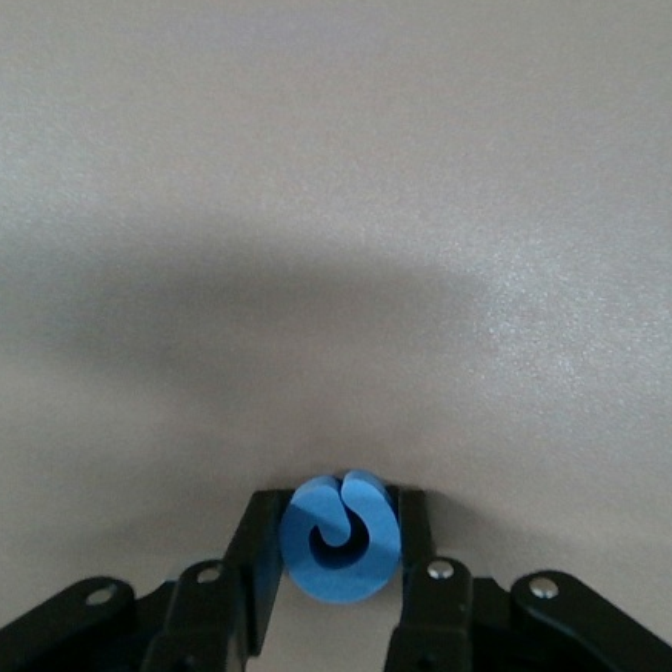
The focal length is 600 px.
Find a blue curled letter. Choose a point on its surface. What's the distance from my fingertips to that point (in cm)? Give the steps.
Where the fingertips would meet: at (339, 522), depth: about 16.4 cm
Blue curled letter: at (339, 535), depth: about 14.6 cm
Forward = object depth - fingertip depth = 14.6 - 16.4 = -1.8 cm
Right of the fingertips: about 0.1 cm
Down from the fingertips: about -0.3 cm
Distance = sqrt(forward^2 + right^2 + down^2) = sqrt((-1.8)^2 + 0.1^2 + (-0.3)^2) = 1.8 cm
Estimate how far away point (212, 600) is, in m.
0.11
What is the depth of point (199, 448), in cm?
15.4
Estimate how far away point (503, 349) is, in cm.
15.3
